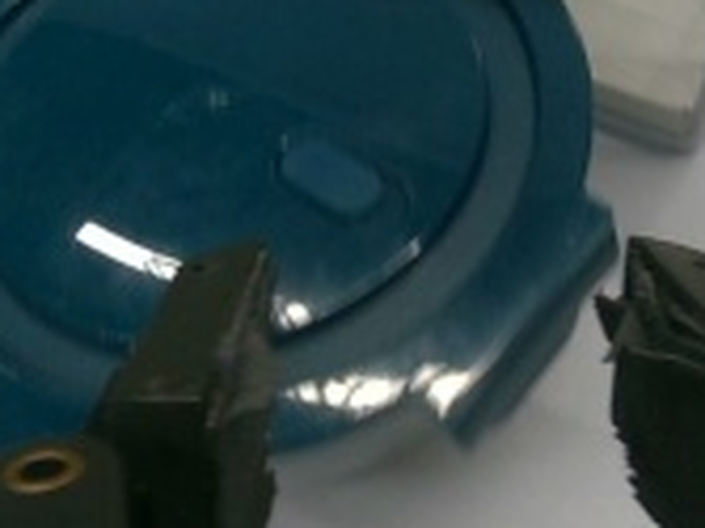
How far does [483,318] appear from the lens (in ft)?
0.530

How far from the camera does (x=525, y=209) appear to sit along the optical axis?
6.71 inches

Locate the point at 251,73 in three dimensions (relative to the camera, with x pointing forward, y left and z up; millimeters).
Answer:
(196, 21, 41)

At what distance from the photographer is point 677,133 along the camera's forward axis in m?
0.242

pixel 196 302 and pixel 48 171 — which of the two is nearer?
pixel 196 302

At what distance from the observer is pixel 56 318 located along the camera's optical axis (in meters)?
0.174

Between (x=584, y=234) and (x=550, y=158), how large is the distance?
17 mm

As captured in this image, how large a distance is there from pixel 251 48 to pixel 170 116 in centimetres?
2.3

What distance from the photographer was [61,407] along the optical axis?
6.49 inches

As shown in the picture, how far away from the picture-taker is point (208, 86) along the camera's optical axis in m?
0.197

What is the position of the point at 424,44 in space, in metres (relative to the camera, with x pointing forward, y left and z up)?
(0.193, -0.015, 0.046)

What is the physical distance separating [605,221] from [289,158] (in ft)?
0.205

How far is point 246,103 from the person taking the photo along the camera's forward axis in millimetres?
193

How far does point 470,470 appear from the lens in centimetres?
21.6

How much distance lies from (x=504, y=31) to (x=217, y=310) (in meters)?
0.123

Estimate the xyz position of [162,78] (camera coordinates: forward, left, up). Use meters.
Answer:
(0.199, 0.041, 0.040)

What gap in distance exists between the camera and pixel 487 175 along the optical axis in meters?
0.176

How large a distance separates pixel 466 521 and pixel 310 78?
0.106m

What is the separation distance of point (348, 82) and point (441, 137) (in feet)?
0.080
